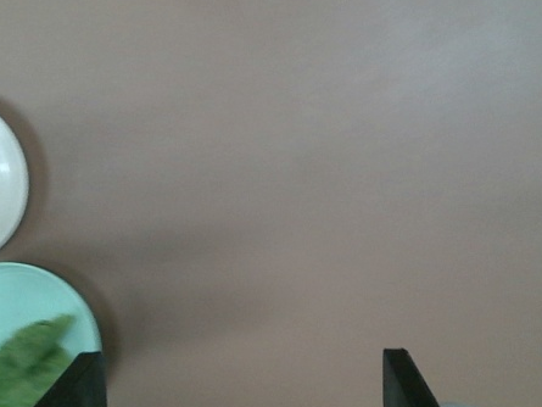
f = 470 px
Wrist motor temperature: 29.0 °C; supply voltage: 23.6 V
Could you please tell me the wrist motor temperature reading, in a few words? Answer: 29.0 °C
If I drew a straight line from pixel [268, 382] to the lettuce seen at [23, 362], how long would it be? Answer: My estimate is 27.4cm.
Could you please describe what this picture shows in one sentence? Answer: A plain, pale surface is seen from above, with part of a white dish and a mint-coloured plate holding a green leafy item at the left, and two dark gripper fingers at the bottom edge.
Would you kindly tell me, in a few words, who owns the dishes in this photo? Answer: The photo can't show that.
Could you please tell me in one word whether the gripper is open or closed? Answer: Open
